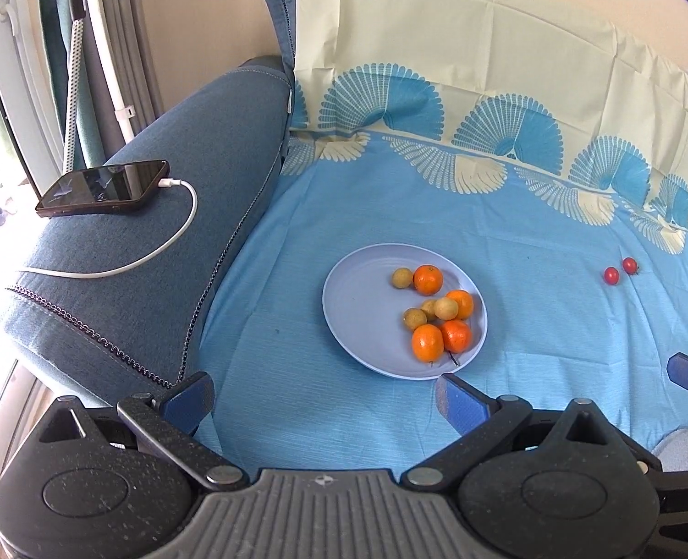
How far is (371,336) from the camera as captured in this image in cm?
36.7

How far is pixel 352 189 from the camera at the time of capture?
21.56 inches

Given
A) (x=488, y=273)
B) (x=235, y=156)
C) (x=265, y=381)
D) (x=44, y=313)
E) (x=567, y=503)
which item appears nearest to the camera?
(x=567, y=503)

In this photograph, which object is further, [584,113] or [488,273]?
[584,113]

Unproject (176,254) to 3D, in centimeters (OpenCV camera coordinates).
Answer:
(-15.6, -2.5, 29.2)

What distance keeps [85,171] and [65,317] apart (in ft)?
0.67

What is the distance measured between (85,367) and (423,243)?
17.02 inches

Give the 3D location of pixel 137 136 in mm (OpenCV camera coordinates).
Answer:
(-275, -197, 371)

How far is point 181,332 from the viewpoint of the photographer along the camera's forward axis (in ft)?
0.98

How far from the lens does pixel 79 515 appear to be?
0.113ft

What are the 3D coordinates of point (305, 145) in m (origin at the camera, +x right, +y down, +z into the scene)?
(-0.074, -0.265, 0.632)

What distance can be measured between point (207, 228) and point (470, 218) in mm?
398

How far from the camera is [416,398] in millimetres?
324

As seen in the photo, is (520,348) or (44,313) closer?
(44,313)

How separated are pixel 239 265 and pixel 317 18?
50.6cm

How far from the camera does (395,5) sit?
48.7 cm

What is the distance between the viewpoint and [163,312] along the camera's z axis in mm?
272

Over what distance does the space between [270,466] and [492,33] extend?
781mm

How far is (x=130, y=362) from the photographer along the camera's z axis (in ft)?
0.73

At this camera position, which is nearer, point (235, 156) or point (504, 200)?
point (235, 156)

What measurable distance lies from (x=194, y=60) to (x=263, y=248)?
0.71 metres

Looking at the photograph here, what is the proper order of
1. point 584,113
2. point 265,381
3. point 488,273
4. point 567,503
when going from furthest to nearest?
point 584,113
point 488,273
point 265,381
point 567,503

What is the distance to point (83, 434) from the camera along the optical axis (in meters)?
0.06
